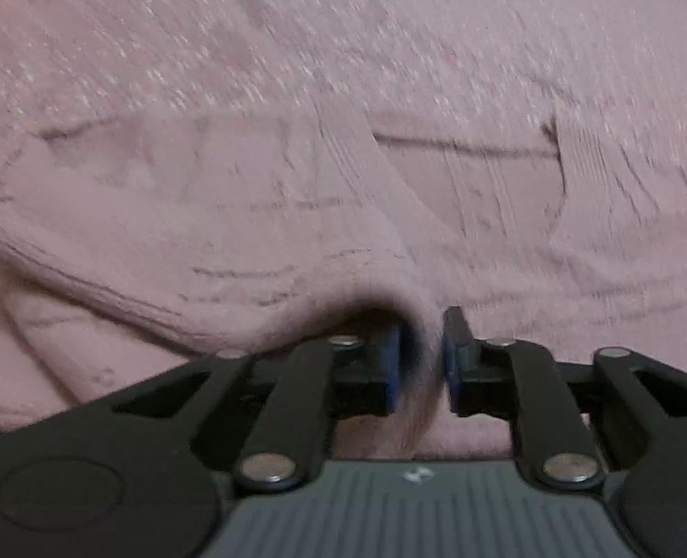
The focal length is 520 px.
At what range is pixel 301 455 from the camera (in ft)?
0.23

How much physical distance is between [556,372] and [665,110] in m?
0.45

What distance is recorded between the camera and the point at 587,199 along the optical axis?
285 millimetres

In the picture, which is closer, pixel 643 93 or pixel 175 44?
pixel 175 44

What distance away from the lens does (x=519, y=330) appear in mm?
213

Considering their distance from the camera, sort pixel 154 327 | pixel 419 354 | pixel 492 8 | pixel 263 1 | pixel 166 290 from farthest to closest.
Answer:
1. pixel 492 8
2. pixel 263 1
3. pixel 166 290
4. pixel 154 327
5. pixel 419 354

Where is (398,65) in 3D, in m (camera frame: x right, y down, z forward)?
(0.040, -0.164, 0.372)

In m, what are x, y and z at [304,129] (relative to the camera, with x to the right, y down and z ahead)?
(-0.024, -0.086, 0.292)

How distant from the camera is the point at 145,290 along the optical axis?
0.551 ft

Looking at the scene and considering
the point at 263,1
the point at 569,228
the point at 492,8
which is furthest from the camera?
the point at 492,8

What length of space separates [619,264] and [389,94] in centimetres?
19.4

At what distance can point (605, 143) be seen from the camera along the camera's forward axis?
324 millimetres

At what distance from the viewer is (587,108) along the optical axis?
378 mm

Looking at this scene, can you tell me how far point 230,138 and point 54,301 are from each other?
150mm

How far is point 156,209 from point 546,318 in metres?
0.18

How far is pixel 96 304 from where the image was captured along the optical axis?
0.16 m

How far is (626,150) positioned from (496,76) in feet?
0.41

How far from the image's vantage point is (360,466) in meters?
0.07

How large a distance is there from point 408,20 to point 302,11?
9.9 cm

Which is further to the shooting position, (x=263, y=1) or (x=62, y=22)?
(x=263, y=1)

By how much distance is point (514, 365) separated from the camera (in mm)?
95

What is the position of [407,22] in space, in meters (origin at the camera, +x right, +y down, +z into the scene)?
(0.055, -0.232, 0.427)

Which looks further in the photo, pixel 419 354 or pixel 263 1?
pixel 263 1
